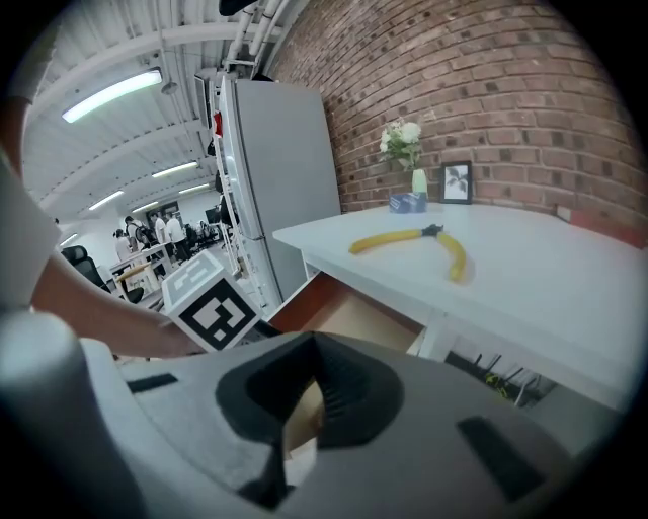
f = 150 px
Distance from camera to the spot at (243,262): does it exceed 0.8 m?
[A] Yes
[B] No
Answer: A
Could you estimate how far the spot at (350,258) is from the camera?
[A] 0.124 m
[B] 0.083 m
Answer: A
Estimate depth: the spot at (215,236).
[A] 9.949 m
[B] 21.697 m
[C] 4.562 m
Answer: C
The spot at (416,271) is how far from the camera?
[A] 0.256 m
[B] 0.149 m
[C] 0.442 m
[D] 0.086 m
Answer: D
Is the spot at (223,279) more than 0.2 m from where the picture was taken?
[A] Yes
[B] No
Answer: B
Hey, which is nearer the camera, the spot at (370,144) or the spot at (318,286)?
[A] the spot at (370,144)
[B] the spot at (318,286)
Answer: B
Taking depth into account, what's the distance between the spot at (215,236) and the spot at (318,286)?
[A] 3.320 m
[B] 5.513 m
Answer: B
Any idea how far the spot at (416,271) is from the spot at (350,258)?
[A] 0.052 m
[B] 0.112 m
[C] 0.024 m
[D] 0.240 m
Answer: A
